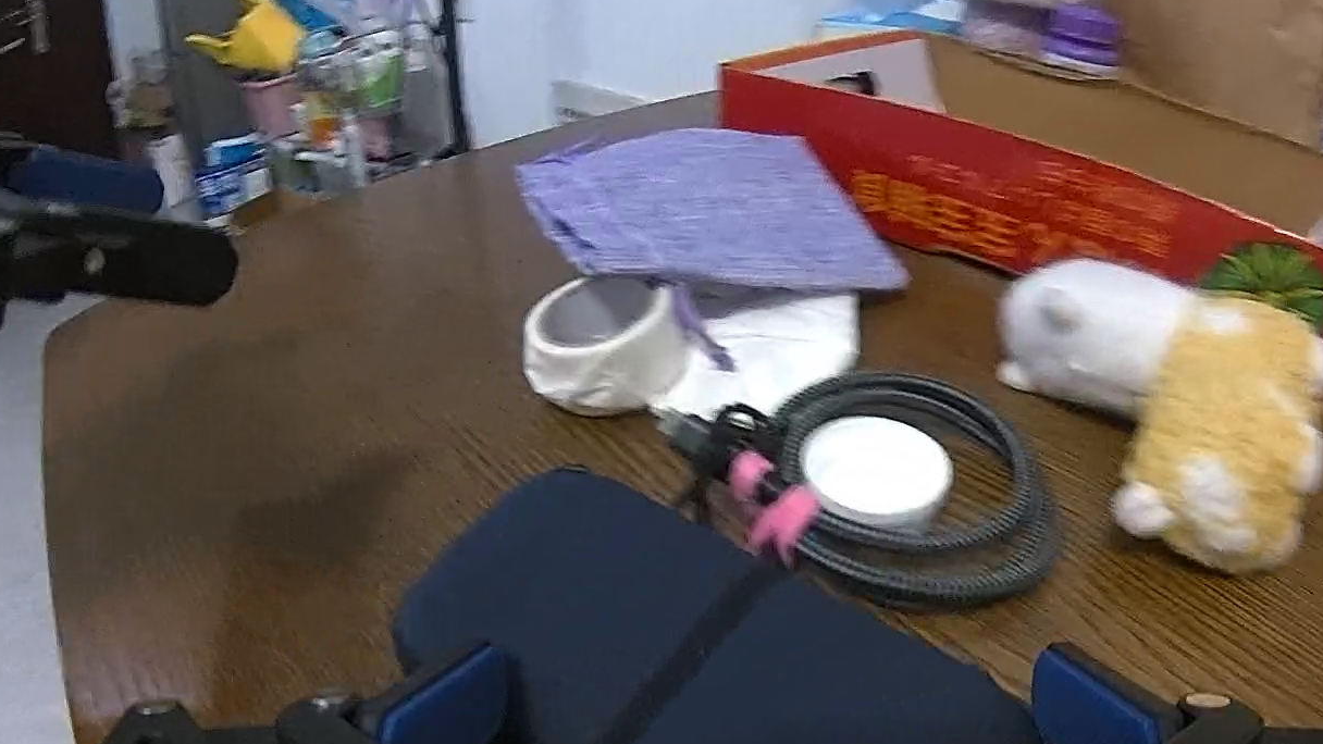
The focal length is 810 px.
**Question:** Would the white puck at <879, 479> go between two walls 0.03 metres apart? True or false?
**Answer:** false

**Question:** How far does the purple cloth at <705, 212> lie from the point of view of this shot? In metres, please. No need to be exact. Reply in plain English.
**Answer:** The estimated depth of the purple cloth at <705, 212> from the camera is 0.31 metres.

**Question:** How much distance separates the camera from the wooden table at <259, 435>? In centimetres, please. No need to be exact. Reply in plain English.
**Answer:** The wooden table at <259, 435> lies at roughly 26 centimetres from the camera.

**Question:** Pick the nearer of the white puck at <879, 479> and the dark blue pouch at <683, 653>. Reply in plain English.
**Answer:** The nearer to the camera, of the white puck at <879, 479> and the dark blue pouch at <683, 653>, is the dark blue pouch.

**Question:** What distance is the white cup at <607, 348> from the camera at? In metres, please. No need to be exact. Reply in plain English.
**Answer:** Measured from the camera, the white cup at <607, 348> is 0.25 metres away.

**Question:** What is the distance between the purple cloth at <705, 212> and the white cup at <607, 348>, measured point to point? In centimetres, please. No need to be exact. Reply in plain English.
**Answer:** The real-world distance between the purple cloth at <705, 212> and the white cup at <607, 348> is approximately 9 centimetres.

